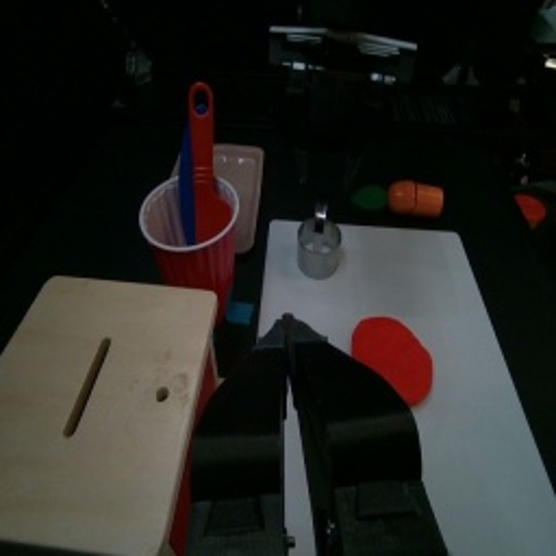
The red spatula at 200,153 appears at a camera distance of 0.33 metres.
Pixel 513,285 sits deeper in the scene than pixel 200,192, by 0.07 metres.
From the red spatula at 200,153 to pixel 509,485 it is 0.36 metres.
The 3D distance between pixel 539,283 and pixel 513,285 comes to 0.03 metres.
Looking through the camera, pixel 539,283 is about 0.42 metres away.
In this image, the depth of pixel 509,485 is roughly 0.29 metres.
From the look of it, pixel 38,339 is 0.24 metres from the camera.
